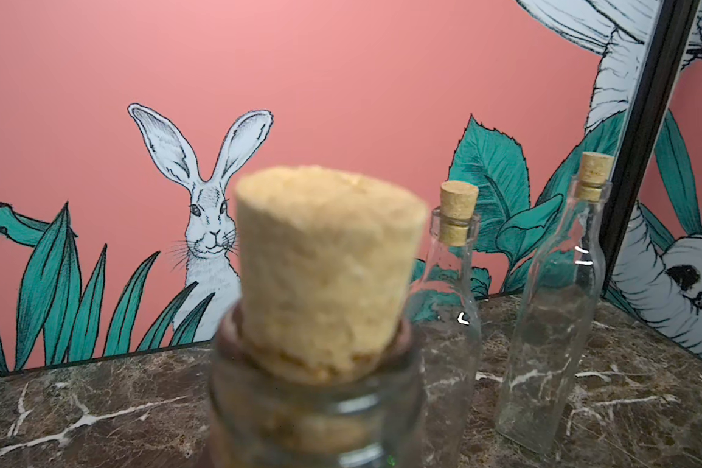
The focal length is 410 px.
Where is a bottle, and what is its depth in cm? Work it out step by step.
Location: (566, 274)
Endpoints: (521, 444), (599, 154)
Apparent size = √((599 - 521)² + (444 - 154)²) = 300 px
Physical size ≈ 27.2 cm
Distance = focal length × physical size / apparent size = 410 × 27.2 / 300 = 37.2 cm
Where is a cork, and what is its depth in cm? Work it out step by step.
Location: (456, 193)
Endpoints: (457, 245), (459, 181)
Apparent size = √((459 - 457)² + (245 - 181)²) = 64 px
Physical size ≈ 3.8 cm
Distance = focal length × physical size / apparent size = 410 × 3.8 / 64 = 24.3 cm
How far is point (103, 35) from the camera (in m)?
0.430
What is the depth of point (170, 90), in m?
0.464
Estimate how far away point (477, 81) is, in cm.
57.1
